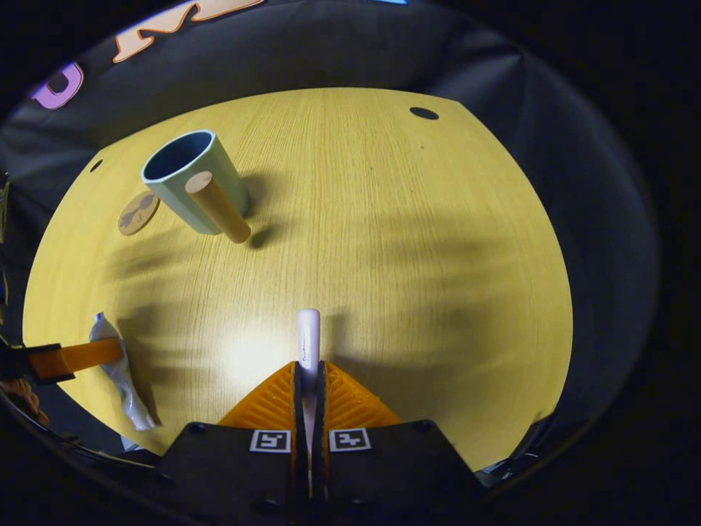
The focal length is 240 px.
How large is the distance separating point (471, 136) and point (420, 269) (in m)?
0.310

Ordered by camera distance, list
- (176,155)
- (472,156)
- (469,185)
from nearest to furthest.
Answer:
(176,155), (469,185), (472,156)

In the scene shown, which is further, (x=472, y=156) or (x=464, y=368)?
(x=472, y=156)

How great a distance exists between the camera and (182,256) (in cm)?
19.9

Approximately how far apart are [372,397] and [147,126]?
30.53 inches

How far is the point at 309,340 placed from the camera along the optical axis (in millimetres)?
129

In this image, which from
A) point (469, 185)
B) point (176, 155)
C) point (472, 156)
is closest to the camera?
point (176, 155)

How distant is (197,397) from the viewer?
0.467 ft

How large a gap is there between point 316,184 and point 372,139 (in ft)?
0.401

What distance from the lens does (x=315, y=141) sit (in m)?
0.274

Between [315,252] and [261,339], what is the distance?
98 millimetres

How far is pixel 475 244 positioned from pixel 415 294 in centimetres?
9.2

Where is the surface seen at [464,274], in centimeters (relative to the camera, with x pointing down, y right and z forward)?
(1.1, 10.9, 20.3)

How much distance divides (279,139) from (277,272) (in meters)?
0.228

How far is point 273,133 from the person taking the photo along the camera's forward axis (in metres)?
0.286

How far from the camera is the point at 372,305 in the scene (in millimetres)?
188

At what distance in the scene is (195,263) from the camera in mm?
197

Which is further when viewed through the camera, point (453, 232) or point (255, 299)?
point (453, 232)

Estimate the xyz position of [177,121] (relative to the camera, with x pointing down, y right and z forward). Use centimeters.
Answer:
(-38.8, -37.6, 33.3)

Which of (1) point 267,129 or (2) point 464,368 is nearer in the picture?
(2) point 464,368

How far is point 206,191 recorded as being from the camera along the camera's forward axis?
121 millimetres

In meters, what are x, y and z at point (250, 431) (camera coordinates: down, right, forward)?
(0.067, -0.031, 0.056)

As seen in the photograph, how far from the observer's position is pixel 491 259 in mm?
210
